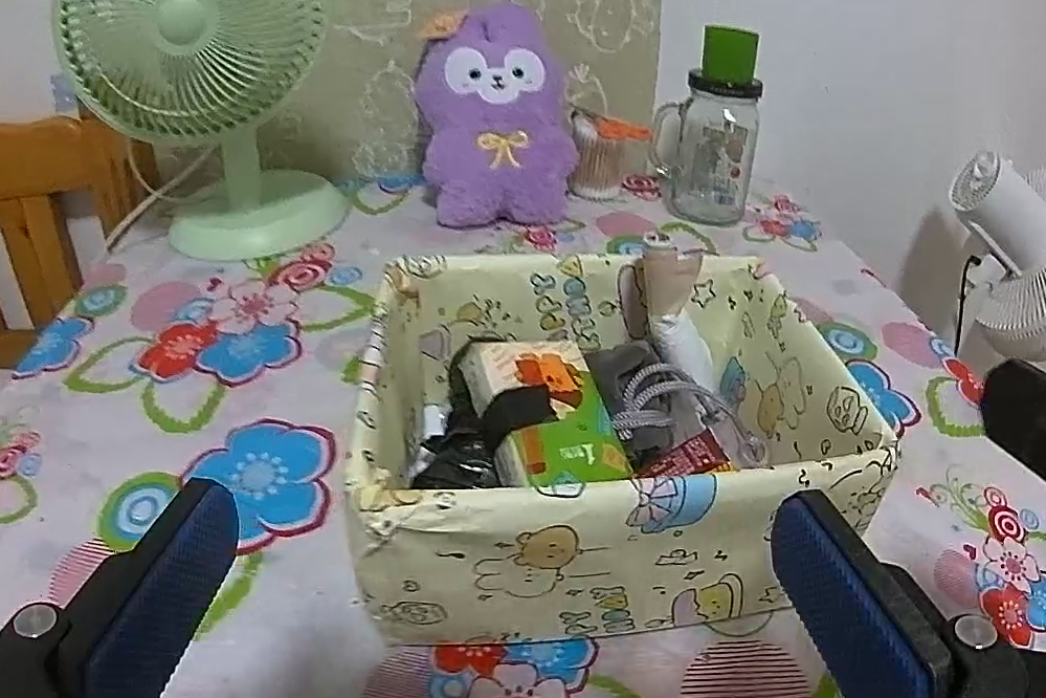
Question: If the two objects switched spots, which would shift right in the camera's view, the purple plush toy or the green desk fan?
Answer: The green desk fan.

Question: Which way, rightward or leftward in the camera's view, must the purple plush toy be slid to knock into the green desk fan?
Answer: Leftward.

